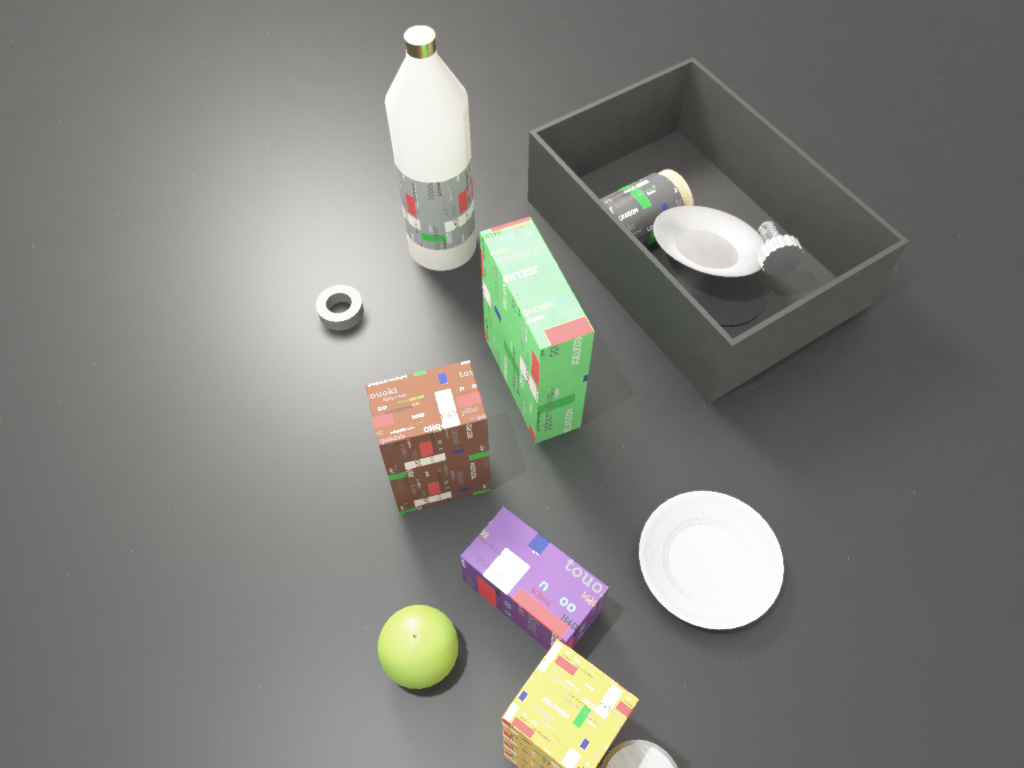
- What's the distance to the plate @ column 711, row 560 from the camera position? [cm] Answer in a sentence.
- The distance between the camera and the plate @ column 711, row 560 comes out to 85.7 cm.
- Tell me: the coaster @ column 727, row 296 or the box @ column 564, row 714, which is nearer the camera? Answer in a sentence.
- Between the coaster @ column 727, row 296 and the box @ column 564, row 714, the one that comes first in depth is the box.
- Compared with the spot at pixel column 877, row 703, is the spot at pixel column 728, row 254 closer to the camera? Answer yes or no.
- no
